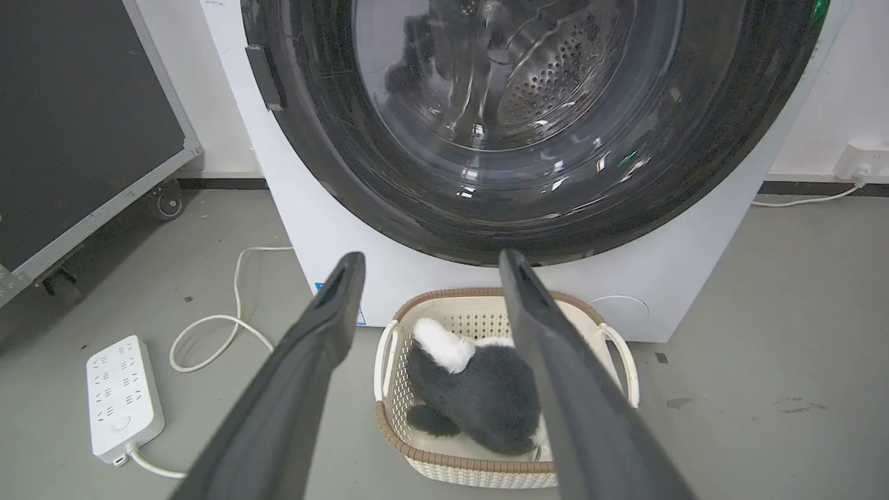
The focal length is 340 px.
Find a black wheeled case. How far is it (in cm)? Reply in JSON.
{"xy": [70, 104], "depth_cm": 69.4}
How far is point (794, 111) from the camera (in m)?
0.314
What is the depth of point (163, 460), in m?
0.492
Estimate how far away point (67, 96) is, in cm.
68.4
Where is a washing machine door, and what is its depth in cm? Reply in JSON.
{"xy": [347, 174], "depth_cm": 38.4}
